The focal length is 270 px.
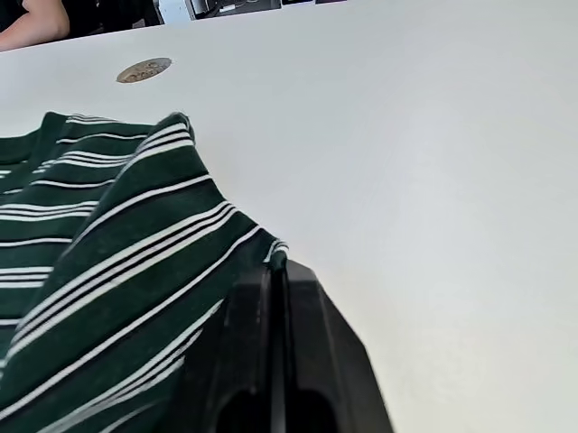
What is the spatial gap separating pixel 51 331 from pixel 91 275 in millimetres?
21

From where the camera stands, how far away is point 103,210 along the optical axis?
0.367 feet

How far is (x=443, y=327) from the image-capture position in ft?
0.32

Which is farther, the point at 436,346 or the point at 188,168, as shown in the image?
the point at 188,168

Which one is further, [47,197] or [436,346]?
[47,197]

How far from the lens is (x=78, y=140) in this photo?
0.19m

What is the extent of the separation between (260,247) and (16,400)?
0.299 ft

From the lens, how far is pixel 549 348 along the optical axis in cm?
8.7

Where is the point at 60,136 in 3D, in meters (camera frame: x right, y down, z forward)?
(-0.165, -0.072, 0.199)

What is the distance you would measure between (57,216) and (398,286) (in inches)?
6.71

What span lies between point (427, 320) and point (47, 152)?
25.7 centimetres

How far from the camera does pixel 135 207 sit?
0.365 ft

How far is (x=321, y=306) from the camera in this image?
68 millimetres

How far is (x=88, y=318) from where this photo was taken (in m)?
0.09

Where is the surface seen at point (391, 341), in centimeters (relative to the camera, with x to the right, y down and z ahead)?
(3.6, 3.7, 9.6)

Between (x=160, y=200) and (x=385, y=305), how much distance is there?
99 millimetres

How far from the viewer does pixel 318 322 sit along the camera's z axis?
6.4cm

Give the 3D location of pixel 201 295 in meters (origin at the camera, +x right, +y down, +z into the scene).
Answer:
(-0.031, 0.022, 0.101)

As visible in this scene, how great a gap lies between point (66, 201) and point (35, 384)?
0.10 metres

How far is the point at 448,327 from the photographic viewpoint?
0.10 metres
